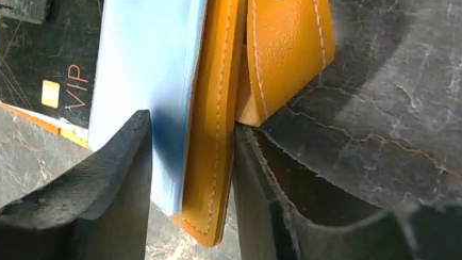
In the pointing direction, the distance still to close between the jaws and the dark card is 43 mm.
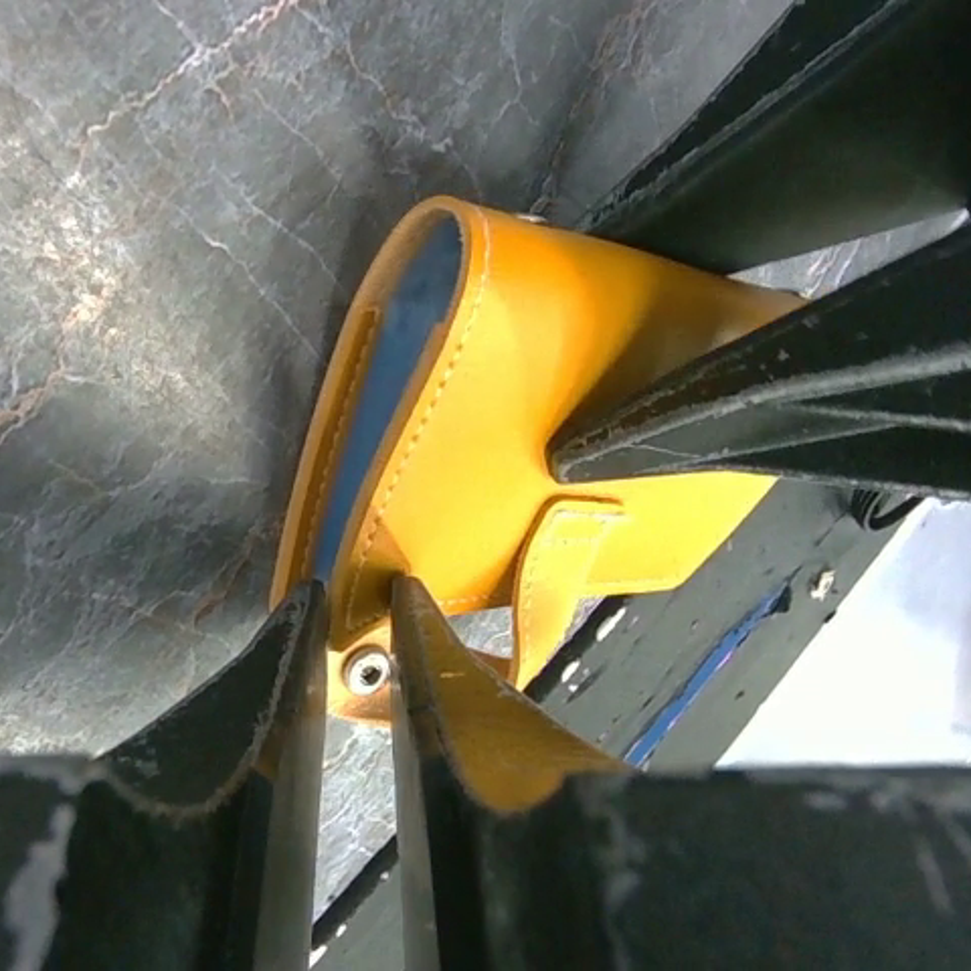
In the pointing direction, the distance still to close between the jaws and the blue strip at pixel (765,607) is 67 mm.
